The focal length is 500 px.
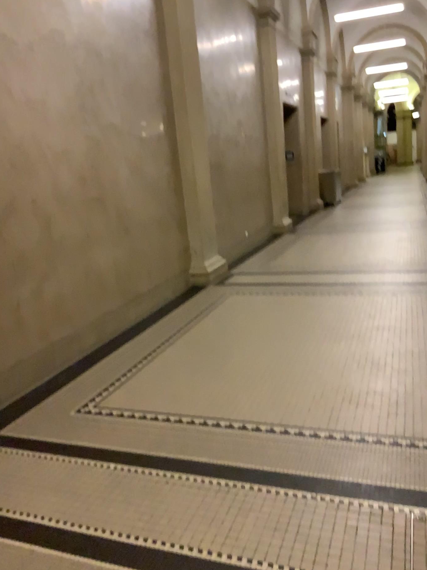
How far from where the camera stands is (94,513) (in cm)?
217

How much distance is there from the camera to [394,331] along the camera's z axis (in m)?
3.82

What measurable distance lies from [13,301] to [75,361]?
2.31ft

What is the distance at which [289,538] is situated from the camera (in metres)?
1.91

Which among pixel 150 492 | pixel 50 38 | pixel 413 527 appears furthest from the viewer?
pixel 50 38

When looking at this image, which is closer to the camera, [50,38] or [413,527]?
[413,527]

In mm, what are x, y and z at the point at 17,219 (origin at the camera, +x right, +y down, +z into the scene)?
(-1398, -464, 3555)

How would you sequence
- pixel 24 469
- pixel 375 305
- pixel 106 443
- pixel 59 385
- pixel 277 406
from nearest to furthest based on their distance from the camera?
pixel 24 469 < pixel 106 443 < pixel 277 406 < pixel 59 385 < pixel 375 305

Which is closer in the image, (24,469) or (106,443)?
(24,469)

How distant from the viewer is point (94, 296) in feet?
14.7

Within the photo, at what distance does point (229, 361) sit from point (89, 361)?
1105 millimetres

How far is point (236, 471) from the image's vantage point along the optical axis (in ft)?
7.70

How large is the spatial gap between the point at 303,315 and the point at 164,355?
135 cm

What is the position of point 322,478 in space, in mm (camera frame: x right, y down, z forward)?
(484, 859, 2238)

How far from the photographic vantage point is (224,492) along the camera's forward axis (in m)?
2.20

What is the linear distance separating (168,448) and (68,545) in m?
0.72

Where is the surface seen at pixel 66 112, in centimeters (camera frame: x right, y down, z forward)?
(-120, -141, 406)

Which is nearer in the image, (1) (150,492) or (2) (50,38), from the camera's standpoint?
(1) (150,492)

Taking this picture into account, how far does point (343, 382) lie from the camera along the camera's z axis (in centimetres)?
309

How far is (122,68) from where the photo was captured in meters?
4.87

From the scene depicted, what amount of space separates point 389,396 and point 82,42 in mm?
3725

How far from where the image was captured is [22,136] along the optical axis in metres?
3.58

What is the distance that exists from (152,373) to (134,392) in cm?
28
